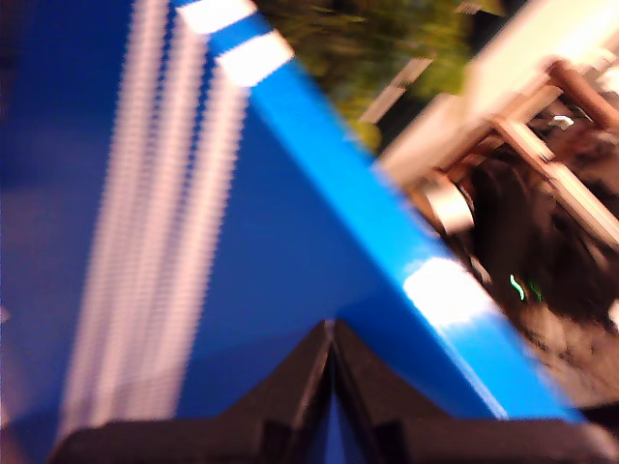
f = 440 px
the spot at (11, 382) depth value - 29 cm
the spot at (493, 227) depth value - 38 cm
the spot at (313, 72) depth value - 66 cm
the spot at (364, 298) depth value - 12 cm
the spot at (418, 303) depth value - 11 cm
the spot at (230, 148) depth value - 14 cm
